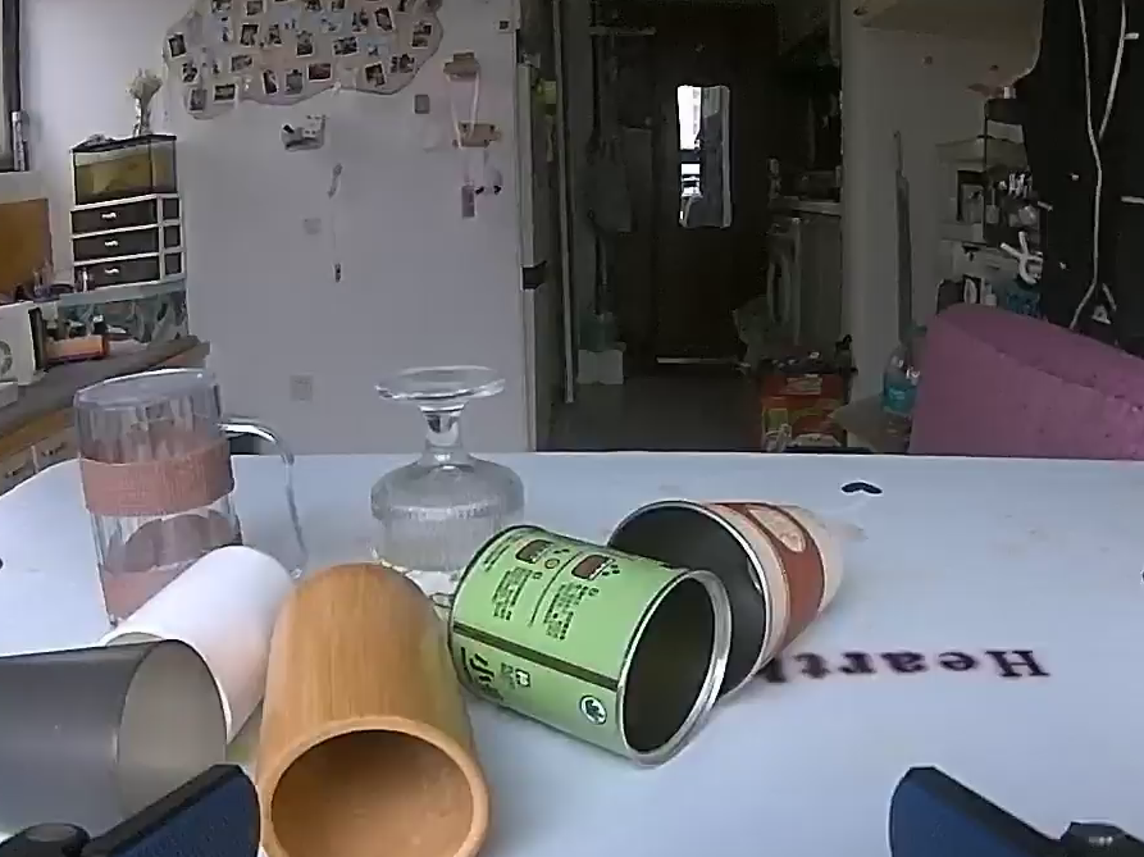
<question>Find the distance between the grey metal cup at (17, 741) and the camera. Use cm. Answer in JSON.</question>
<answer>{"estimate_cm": 25.1}</answer>
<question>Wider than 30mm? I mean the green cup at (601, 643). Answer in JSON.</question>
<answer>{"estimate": true}</answer>
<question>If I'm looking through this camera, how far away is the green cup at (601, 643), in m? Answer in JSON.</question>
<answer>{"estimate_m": 0.304}</answer>
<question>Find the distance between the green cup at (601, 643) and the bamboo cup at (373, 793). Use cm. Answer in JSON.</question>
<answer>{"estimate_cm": 8.6}</answer>
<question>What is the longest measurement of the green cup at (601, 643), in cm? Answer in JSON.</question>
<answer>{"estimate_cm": 10.1}</answer>
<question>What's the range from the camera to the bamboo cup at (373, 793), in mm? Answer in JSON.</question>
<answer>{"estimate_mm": 287}</answer>
